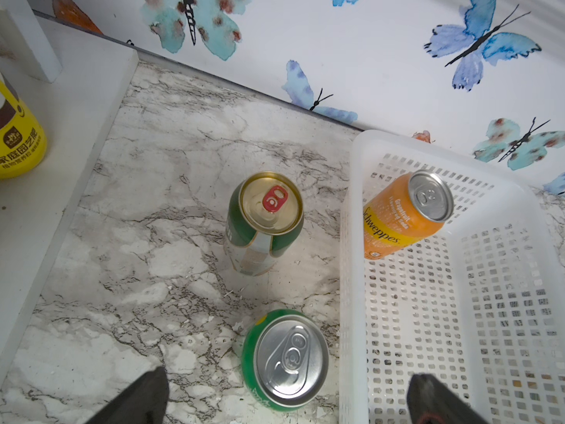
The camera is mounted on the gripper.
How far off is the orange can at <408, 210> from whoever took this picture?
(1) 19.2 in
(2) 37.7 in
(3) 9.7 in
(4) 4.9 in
3
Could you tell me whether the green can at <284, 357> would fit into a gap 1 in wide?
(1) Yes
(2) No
2
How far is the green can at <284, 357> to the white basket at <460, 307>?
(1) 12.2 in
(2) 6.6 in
1
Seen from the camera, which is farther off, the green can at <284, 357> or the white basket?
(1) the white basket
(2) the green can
1
